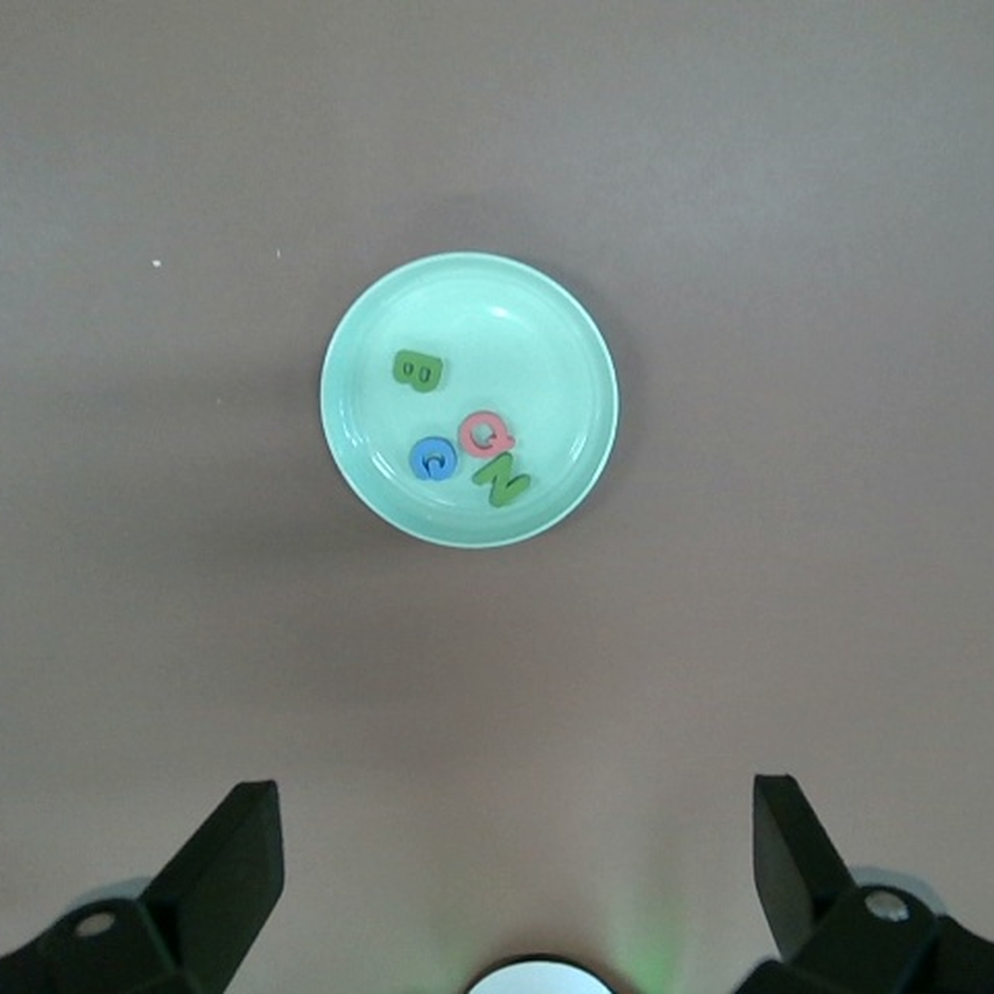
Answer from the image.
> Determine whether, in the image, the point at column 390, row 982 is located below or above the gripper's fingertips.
In the image, the point at column 390, row 982 is below the gripper's fingertips.
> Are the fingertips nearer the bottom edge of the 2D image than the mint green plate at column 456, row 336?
Yes.
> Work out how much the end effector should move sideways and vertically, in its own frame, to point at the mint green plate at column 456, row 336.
The in-plane displacement from the gripper axis to the mint green plate at column 456, row 336 amounts to 6.2 centimetres left and 12.6 centimetres up.
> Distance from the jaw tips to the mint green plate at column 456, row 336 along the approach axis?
Ignoring sideways offset, the mint green plate at column 456, row 336 is ahead of the fingertips along the gripper's axis by 39.6 centimetres.
